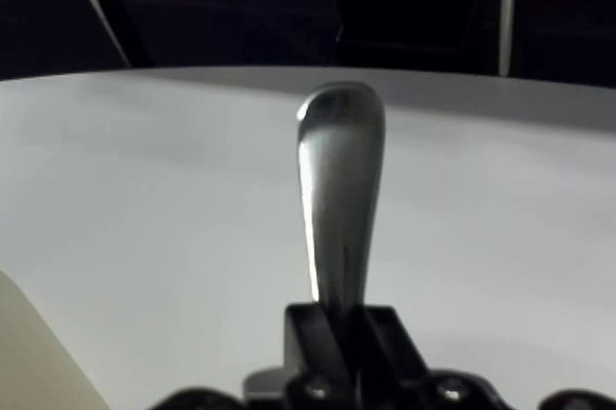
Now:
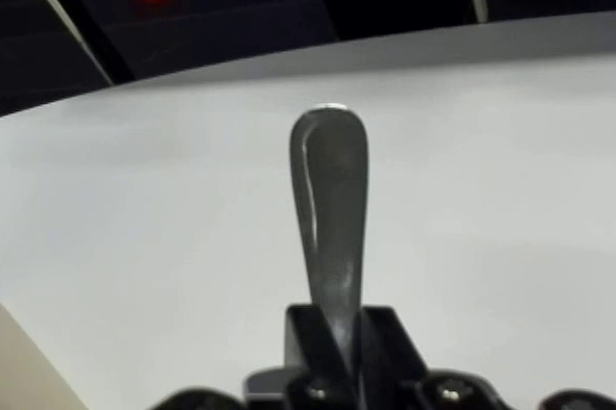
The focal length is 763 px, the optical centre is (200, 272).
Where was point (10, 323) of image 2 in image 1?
[31, 311]
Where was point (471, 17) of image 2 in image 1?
[494, 69]
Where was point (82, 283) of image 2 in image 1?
[99, 276]
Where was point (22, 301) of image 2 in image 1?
[37, 284]
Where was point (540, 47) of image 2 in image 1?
[552, 112]
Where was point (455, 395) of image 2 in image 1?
on the gripper
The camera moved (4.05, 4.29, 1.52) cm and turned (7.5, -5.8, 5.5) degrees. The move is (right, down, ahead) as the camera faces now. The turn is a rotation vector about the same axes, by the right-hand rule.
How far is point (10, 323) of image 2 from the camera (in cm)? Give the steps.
Same point in image 1: (31, 311)
Lens distortion: small
With the camera's turn undone = (31, 311) rotated by (-7.5, 5.8, -5.5) degrees = (118, 423)
Parallax in x = 118 - 10 = 108 px
Pixels from centre = 118 - 200 = -82 px
Depth = (focal length * move right - pixels from centre * move ahead) / parallax = (763 * 4.05 - (-82) * 1.52) / 108 = (3090.15 - (-124.64)) / 108 = 3214.79 / 108 = 29.8 cm
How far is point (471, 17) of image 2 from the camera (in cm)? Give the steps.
Same point in image 1: (494, 69)
Lens distortion: small
With the camera's turn undone = (494, 69) rotated by (-7.5, 5.8, -5.5) degrees = (560, 135)
Parallax in y = 135 - 17 = 118 px
Pixels from centre = 135 - 272 = -137 px
Depth = (focal length * move down - pixels from centre * move ahead) / parallax = (763 * 4.29 - (-137) * 1.52) / 118 = (3273.27 - (-208.24)) / 118 = 3481.51 / 118 = 29.5 cm
